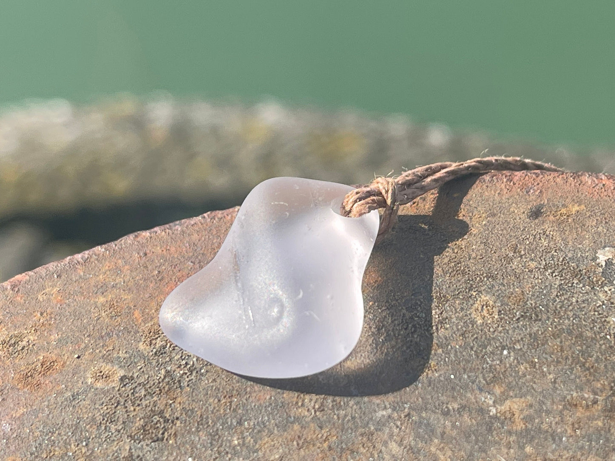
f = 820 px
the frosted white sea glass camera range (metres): 0.10
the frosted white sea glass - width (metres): 0.03
